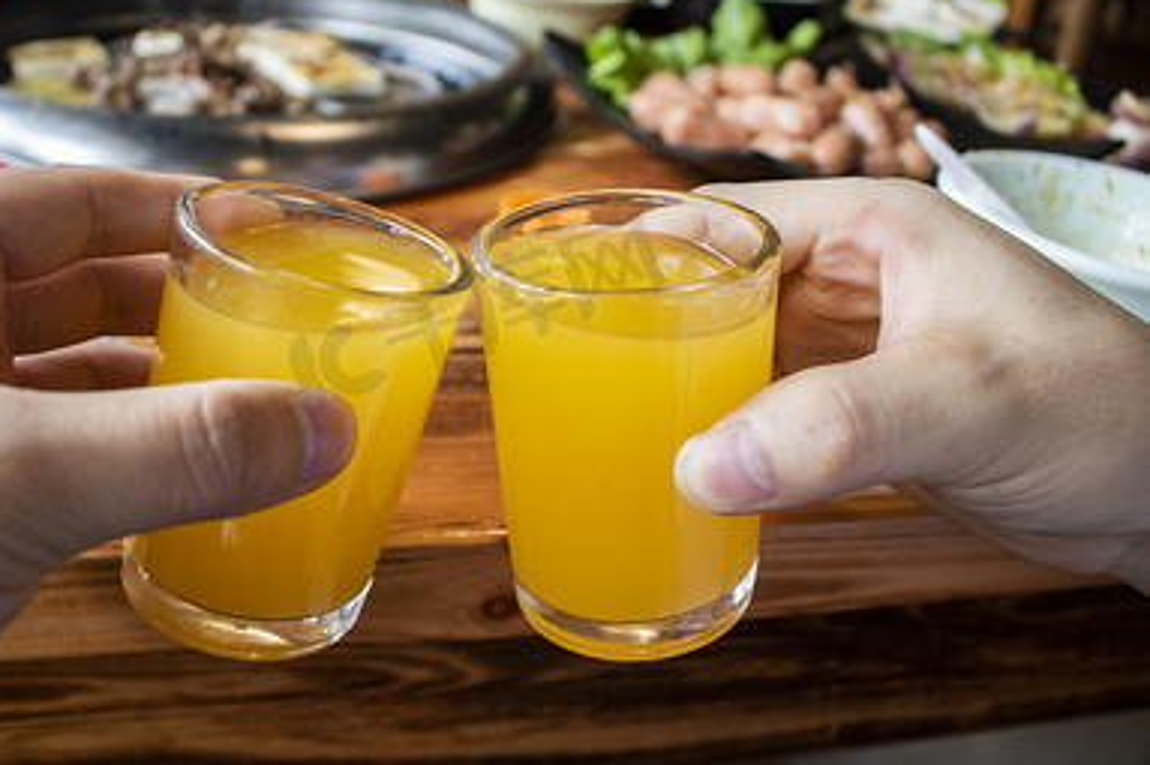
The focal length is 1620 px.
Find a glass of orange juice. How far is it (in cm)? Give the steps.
Location: (298, 334)
Endpoints: (250, 658), (328, 196)
Size in the image = sqrt((328 - 250)**2 + (658 - 196)**2) = 469 px
True size ~ 8.9 cm
Depth = focal length * true size / size in the image = 1620 * 8.9 / 469 = 30.7 cm
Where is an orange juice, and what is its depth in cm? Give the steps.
Location: (620, 421)
Endpoints: (617, 229), (623, 658)
Size in the image = sqrt((623 - 617)**2 + (658 - 229)**2) = 429 px
True size ~ 8.1 cm
Depth = focal length * true size / size in the image = 1620 * 8.1 / 429 = 30.6 cm
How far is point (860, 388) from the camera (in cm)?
30.4
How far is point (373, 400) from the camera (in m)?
0.298
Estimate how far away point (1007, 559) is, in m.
0.359
